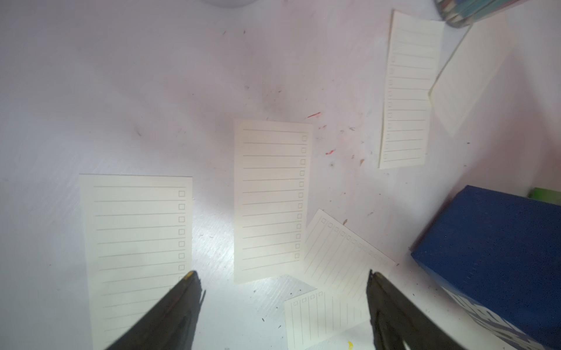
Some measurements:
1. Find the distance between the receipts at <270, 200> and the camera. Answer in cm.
It's 17.9 cm away.
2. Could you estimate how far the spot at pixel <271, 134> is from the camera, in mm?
It's 168 mm away.
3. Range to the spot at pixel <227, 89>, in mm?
That's 151 mm.
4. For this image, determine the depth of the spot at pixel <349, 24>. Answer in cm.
That's 17.3 cm.
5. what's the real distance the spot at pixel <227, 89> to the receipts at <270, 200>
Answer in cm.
approx 9.4 cm
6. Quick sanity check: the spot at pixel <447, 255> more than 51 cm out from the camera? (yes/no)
no
